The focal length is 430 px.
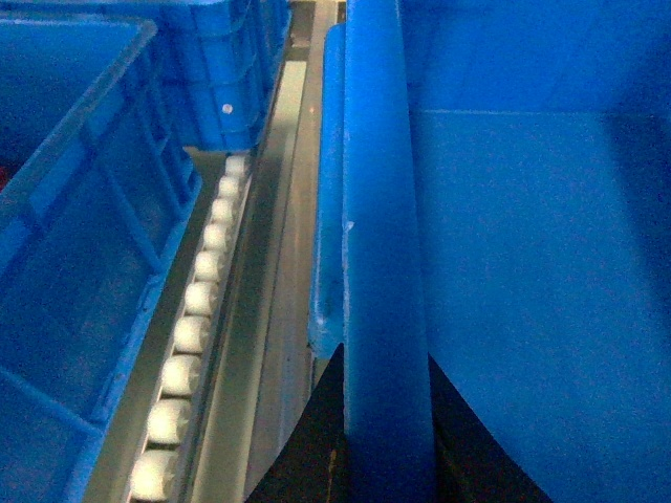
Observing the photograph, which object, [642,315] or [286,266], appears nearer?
[642,315]

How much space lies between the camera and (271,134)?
0.62 meters

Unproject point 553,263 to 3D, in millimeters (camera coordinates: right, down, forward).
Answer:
(130, 2, 263)

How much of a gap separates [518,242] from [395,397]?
0.23 meters

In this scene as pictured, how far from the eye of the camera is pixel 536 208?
0.918 feet

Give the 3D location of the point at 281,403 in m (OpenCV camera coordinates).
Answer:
(-0.048, 0.107, 0.312)

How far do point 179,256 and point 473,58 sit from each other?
1.103ft

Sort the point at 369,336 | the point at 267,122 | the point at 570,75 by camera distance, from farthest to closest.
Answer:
the point at 267,122, the point at 570,75, the point at 369,336

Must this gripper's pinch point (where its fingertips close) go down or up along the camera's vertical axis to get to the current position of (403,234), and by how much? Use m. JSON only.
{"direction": "up", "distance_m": 0.028}

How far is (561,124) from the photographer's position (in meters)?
0.31

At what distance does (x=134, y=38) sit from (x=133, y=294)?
199 millimetres

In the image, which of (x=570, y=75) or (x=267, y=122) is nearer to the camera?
(x=570, y=75)

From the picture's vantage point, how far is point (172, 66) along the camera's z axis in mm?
409

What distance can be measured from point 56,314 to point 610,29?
14.55 inches

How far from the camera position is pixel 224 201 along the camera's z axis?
1.490 ft

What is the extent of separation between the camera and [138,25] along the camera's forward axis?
0.33m

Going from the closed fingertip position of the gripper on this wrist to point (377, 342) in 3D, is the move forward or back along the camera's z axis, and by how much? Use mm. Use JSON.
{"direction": "back", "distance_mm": 28}

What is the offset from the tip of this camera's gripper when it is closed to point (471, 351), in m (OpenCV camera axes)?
(0.062, 0.029, 0.136)

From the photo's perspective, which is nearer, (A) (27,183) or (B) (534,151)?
(A) (27,183)

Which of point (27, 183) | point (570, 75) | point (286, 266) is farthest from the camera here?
point (286, 266)

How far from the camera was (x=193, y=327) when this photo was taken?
0.36 metres

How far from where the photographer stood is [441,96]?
0.972 ft

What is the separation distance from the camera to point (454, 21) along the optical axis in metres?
0.25

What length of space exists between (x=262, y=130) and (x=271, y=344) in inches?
11.79

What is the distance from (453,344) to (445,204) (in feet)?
0.30

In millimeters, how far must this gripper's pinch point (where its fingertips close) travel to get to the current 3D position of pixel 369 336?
29

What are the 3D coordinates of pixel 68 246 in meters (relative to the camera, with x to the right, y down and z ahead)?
(-0.168, -0.008, 0.254)
